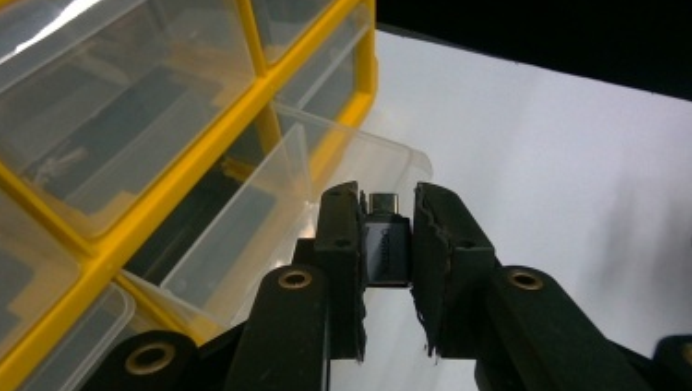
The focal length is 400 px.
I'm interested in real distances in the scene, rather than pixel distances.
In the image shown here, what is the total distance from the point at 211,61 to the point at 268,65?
0.145 ft

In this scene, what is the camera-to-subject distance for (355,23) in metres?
0.28

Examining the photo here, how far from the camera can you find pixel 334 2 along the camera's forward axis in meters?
0.26

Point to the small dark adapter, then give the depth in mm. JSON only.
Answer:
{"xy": [386, 251], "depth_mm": 90}

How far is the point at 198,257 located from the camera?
18.4 cm

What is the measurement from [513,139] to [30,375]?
1.137 feet

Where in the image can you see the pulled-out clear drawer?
(262, 213)

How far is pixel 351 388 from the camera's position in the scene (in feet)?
0.75

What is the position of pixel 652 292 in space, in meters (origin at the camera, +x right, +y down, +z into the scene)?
(0.200, 0.063, 0.257)

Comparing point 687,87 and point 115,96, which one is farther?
point 687,87

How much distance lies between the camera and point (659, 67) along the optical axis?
1.317 ft

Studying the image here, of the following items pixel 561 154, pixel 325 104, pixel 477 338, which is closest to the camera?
pixel 477 338

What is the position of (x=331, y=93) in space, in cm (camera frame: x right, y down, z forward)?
(-1.1, -7.7, 30.4)

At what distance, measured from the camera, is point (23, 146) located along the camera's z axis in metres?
0.12

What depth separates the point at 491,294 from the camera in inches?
2.77

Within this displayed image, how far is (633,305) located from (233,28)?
0.939 feet

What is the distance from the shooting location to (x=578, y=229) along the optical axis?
287 mm

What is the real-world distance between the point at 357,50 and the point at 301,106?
104 millimetres

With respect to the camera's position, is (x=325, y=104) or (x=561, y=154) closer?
(x=325, y=104)
